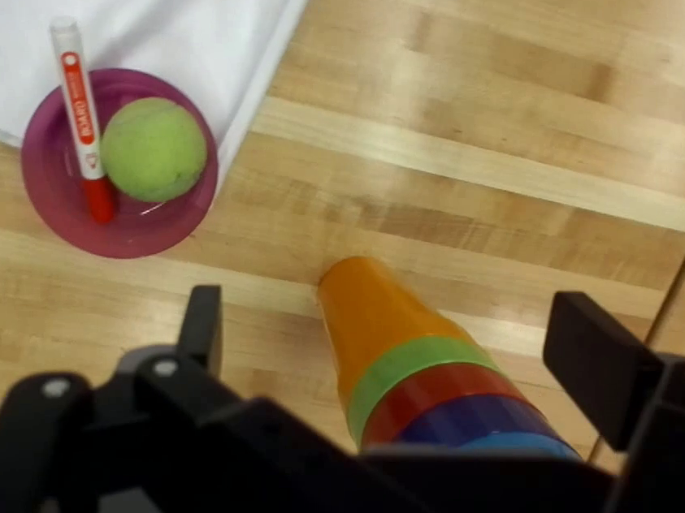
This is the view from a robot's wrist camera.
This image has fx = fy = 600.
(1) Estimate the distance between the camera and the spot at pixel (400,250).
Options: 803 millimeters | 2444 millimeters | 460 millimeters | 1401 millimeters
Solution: 460 millimeters
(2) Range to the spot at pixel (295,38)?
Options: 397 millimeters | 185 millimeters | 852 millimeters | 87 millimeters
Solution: 397 millimeters
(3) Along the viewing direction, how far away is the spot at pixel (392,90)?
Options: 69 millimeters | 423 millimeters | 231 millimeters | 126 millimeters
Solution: 423 millimeters
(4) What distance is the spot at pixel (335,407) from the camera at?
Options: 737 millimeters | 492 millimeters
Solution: 492 millimeters
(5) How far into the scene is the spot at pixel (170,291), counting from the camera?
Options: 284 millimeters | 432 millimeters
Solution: 432 millimeters
